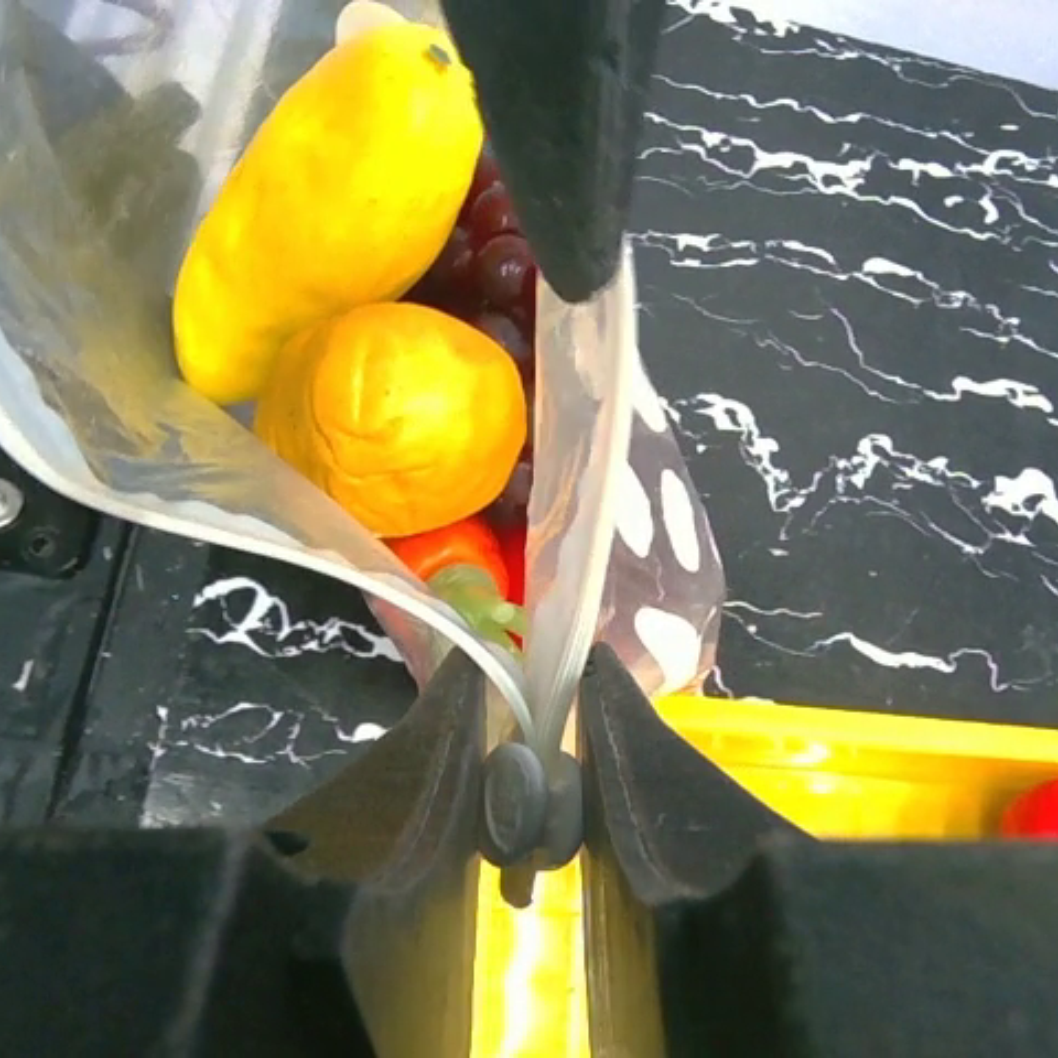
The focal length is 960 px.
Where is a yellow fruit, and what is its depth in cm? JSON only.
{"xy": [391, 402], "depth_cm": 22.4}
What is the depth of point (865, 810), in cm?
38.2
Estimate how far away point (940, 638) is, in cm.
41.5
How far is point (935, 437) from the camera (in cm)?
44.8
